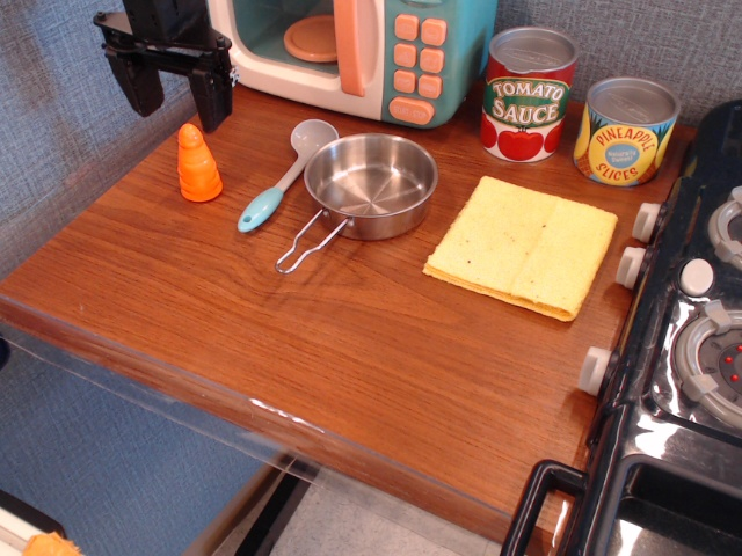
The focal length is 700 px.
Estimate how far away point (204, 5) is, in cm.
46.2
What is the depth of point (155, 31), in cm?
43.7
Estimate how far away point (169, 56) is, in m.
0.463
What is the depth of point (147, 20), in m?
0.433
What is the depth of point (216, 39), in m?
0.439
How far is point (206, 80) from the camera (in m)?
0.445
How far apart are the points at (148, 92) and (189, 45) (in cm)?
7.5
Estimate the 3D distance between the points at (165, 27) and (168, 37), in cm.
0.7
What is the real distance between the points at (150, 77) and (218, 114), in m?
0.059
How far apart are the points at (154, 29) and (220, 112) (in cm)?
7.0
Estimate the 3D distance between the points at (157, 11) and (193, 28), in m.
0.029
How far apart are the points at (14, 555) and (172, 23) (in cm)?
31.7
